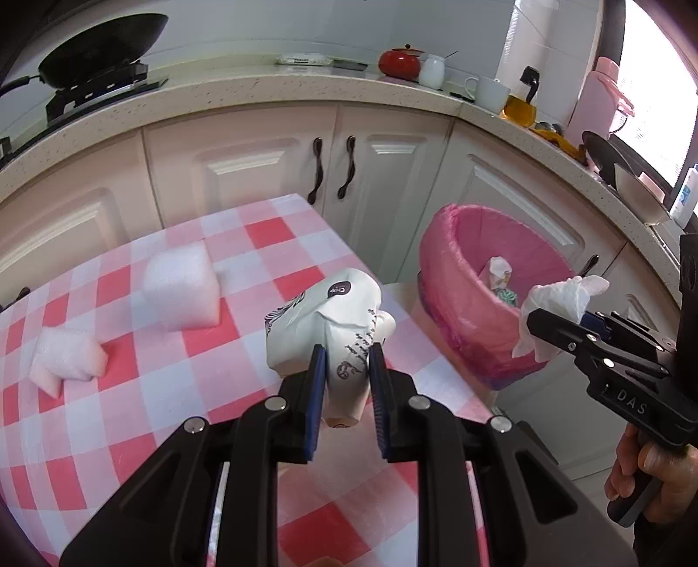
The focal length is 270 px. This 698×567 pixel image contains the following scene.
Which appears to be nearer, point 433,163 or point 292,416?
point 292,416

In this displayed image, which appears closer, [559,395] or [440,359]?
[440,359]

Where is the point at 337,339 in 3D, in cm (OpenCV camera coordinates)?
(-0.5, 2.4, 12.1)

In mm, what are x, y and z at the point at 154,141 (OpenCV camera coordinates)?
(-249, -187, 239)

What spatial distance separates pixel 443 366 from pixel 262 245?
256 mm

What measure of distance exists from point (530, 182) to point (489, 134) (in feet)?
0.432

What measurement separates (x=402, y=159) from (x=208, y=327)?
19.18 inches

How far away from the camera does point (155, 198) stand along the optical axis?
30.0 centimetres

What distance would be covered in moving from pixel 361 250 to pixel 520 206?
39.4 centimetres

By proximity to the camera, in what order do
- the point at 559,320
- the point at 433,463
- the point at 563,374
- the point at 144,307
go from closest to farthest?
the point at 433,463 → the point at 559,320 → the point at 144,307 → the point at 563,374

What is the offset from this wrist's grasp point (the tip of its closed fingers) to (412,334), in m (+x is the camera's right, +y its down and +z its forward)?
(0.068, 0.015, 0.146)

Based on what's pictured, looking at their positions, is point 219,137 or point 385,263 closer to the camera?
point 219,137

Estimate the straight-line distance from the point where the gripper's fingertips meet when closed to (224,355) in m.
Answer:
0.149

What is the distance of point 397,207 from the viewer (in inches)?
24.76

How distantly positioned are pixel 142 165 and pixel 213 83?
143mm

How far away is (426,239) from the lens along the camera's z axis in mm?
326

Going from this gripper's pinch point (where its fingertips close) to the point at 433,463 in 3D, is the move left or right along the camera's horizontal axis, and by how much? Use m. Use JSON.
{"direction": "right", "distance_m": 0.021}

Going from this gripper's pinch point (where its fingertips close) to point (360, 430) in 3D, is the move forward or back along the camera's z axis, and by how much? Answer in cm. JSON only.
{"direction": "forward", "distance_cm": 7.1}

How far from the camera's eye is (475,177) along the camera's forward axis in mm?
511

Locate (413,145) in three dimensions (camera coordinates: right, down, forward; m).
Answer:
(0.140, -0.299, 0.503)

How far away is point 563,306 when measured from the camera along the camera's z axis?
0.422 feet

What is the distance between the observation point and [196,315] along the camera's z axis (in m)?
0.217

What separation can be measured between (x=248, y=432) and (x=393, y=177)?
567mm

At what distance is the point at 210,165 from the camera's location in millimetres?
319

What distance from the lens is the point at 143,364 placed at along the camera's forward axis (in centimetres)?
19.5

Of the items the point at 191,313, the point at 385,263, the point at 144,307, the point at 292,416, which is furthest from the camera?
the point at 385,263

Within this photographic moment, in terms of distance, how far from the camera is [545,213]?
40.3 cm
